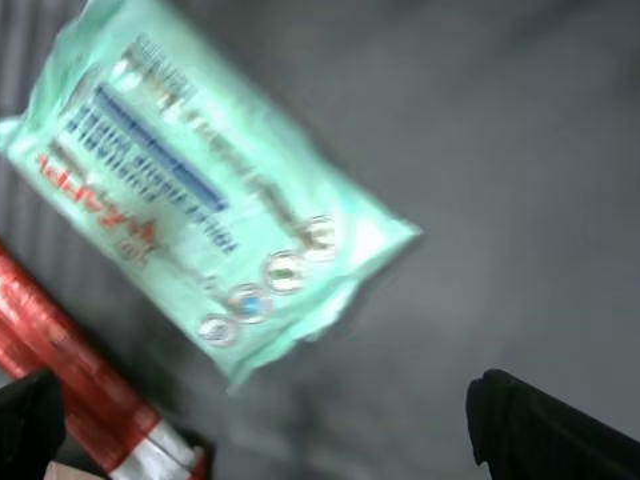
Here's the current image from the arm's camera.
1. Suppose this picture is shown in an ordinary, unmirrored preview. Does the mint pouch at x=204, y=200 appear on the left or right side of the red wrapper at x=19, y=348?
right
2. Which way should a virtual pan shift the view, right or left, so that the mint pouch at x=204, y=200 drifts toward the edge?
right
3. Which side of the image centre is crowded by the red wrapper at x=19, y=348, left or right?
left
